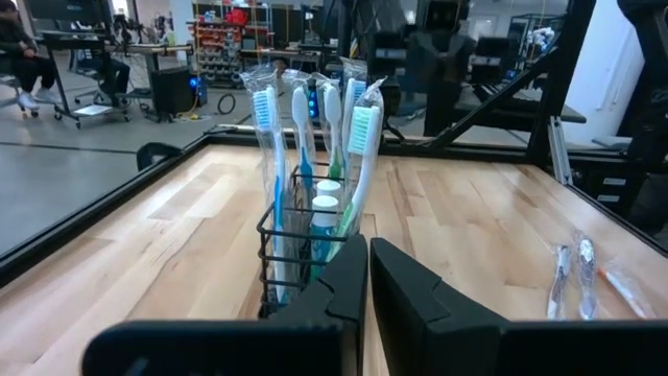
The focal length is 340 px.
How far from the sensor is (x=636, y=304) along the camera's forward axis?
1.114ft

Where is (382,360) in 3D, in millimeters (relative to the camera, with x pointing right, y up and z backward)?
(39, -143, -283)

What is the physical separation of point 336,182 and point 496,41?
34.3cm

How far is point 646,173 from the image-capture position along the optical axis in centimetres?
68.9

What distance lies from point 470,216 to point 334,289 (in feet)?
1.526

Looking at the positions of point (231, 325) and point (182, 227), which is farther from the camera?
point (182, 227)

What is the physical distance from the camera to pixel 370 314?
0.325 metres

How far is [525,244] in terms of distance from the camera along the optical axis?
0.430 metres

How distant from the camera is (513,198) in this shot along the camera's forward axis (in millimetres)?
550

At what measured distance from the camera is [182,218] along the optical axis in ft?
1.476

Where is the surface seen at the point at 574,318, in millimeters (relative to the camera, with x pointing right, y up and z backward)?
(231, -124, -324)

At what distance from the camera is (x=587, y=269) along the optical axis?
386mm

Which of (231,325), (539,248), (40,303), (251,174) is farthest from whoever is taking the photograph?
(251,174)

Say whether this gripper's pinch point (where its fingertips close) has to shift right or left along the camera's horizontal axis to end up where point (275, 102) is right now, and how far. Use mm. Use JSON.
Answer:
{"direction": "left", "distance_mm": 53}

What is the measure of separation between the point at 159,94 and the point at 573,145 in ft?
11.216

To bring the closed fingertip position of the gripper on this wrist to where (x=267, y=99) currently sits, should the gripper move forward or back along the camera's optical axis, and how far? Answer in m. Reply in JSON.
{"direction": "forward", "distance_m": 0.123}

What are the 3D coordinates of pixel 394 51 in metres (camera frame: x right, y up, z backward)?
(0.084, 0.203, -0.493)

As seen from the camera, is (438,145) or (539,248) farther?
(438,145)

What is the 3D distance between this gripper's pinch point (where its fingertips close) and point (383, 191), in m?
0.447

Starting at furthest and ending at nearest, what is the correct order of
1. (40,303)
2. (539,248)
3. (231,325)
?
1. (539,248)
2. (40,303)
3. (231,325)

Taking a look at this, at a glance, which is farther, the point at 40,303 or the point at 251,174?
the point at 251,174

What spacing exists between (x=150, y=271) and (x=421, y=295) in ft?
1.207

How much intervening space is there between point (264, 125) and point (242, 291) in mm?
181

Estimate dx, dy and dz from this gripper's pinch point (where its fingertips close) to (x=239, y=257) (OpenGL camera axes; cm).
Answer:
(-12.0, -5.7, -27.3)

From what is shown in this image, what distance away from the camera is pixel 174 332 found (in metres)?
0.035

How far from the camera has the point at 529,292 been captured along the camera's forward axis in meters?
0.354

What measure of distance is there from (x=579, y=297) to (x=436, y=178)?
30.7 centimetres
